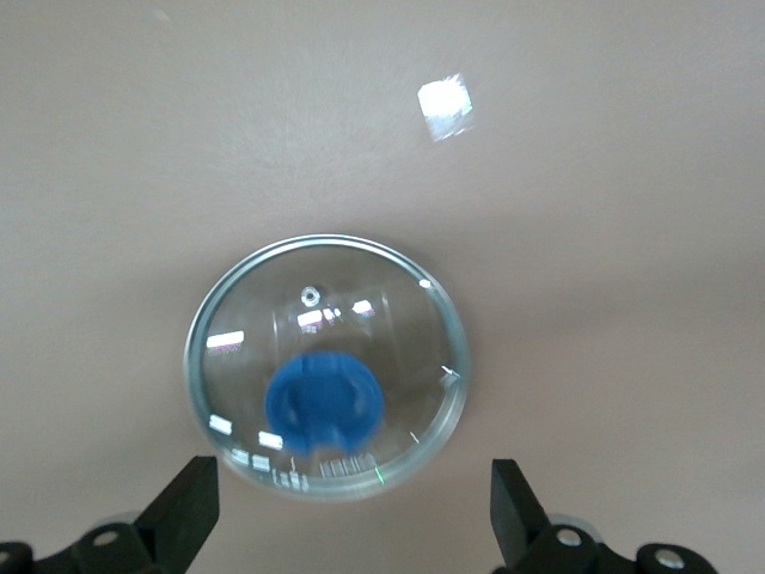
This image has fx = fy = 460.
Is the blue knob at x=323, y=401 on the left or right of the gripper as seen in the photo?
left
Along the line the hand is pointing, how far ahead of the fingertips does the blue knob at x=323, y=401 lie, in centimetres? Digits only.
7.1
